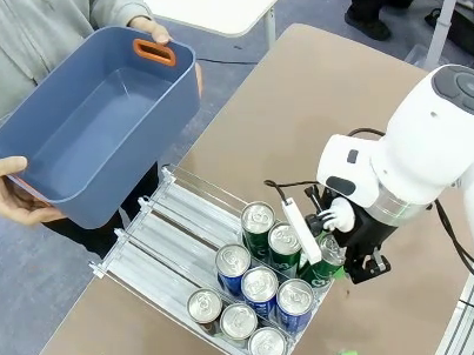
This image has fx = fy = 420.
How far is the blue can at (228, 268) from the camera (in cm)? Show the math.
Actual span ≈ 4.2 cm
Endpoints: (217, 265), (245, 273)
Span in the image = √((245 − 217)² + (273 − 265)²) = 29 px
Distance from the camera = focal length × actual span / span in the image = 420 × 4.2 / 29 = 60.8 cm
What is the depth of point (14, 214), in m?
0.522
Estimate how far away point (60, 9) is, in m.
0.575
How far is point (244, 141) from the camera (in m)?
0.842
